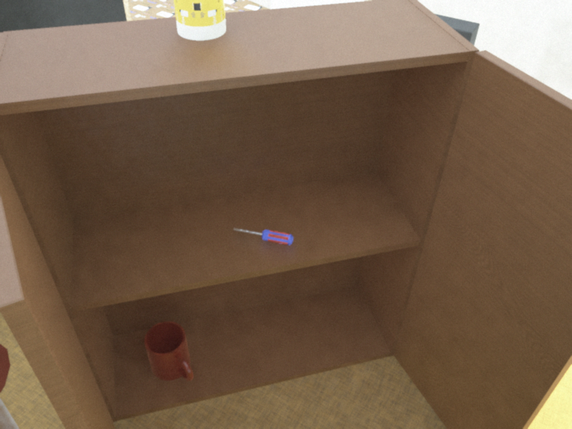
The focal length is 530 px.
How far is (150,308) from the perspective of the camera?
0.939 m

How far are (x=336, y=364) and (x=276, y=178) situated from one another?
1.156 ft

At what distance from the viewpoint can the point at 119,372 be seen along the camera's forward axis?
90.6cm

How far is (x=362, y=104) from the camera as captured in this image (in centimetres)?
77.2

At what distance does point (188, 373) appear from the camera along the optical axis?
84.8 centimetres

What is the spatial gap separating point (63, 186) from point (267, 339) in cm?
44.8

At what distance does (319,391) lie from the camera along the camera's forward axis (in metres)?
0.898

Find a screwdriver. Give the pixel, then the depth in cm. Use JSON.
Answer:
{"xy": [272, 236], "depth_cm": 73.5}

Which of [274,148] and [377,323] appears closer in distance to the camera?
[274,148]

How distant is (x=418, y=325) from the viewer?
2.752 ft

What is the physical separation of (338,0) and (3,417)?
2252mm

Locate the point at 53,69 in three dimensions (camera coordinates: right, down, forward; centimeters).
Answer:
(-22.9, -14.3, 51.8)

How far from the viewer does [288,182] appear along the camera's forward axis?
832mm

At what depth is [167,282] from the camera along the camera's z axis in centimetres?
68.8

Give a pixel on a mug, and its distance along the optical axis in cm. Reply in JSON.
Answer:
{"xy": [166, 343], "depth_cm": 93.0}

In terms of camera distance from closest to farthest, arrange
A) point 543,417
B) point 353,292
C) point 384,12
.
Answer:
point 384,12 → point 543,417 → point 353,292

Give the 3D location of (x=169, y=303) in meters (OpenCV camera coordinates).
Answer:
(-0.210, 0.160, 0.944)

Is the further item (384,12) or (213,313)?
(213,313)

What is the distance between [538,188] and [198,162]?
44.8 cm
